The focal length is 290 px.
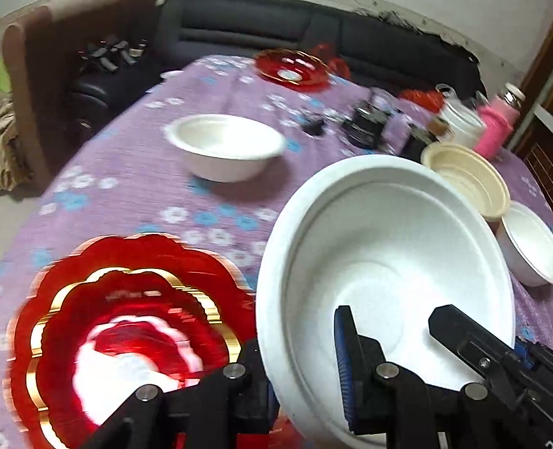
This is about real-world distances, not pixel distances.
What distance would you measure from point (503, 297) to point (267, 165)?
302 mm

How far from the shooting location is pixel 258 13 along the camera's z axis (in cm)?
116.0

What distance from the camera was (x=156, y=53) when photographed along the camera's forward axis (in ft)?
4.090

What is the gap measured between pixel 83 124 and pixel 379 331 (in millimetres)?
1395

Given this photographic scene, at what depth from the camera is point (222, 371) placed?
3.17 inches

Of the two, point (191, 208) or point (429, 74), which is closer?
point (191, 208)

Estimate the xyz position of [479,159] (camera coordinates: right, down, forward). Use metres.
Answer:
(0.316, -0.108, 0.370)

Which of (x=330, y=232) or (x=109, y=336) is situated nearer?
(x=330, y=232)

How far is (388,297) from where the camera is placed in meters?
0.141

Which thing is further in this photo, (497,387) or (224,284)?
(224,284)

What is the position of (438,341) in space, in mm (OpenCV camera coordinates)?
(86, 63, 129)

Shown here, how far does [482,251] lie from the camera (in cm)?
12.8

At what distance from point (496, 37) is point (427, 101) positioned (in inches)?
38.91

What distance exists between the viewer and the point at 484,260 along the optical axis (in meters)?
0.127

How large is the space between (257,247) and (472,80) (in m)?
1.613

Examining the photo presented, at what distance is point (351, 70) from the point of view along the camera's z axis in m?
1.271

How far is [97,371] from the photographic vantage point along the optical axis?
170 mm

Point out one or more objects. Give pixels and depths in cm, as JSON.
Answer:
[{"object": "black jar", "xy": [366, 128], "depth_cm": 41.0}, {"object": "smaller white bowl", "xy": [534, 251], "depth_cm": 32.8}, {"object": "beige bowl", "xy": [470, 185], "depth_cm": 38.6}, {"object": "pink-sleeved bottle", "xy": [496, 128], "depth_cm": 46.2}, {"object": "dark sofa", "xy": [267, 29], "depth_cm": 119.9}, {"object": "large white foam bowl", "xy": [385, 260], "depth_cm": 14.7}]
